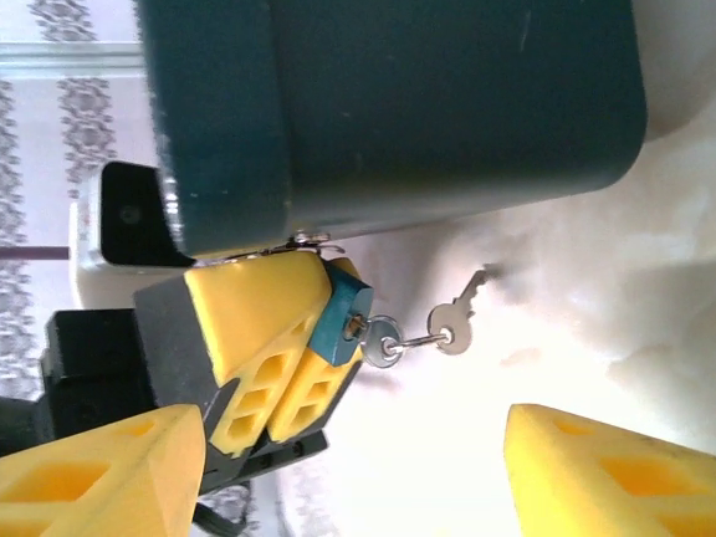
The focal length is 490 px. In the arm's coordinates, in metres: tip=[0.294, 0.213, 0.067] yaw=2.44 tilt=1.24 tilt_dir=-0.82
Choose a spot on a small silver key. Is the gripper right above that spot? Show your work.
Small silver key: pixel (459, 313)
Spot straight below the gripper: (593, 369)
Offset right in the image ≈ -0.027 m
Offset up in the image ≈ 0.005 m
Image right, in the arm's axes = (cos(yaw), sin(yaw)) = (cos(2.44), sin(2.44)) = (-0.764, 0.645)
Image up, in the arm's axes = (-sin(yaw), cos(yaw)) = (-0.645, -0.764)
Move = offset right × image right + offset up × image up = -0.027 × (-0.764, 0.645) + 0.005 × (-0.645, -0.764) = (0.017, -0.021) m
New position = tip + move = (0.294, 0.213) + (0.017, -0.021) = (0.311, 0.192) m
Length of the move = √(0.017² + (-0.021)²) = 0.027 m
Lined up (within 0.02 m)? 0.027 ≥ 0.02, so no
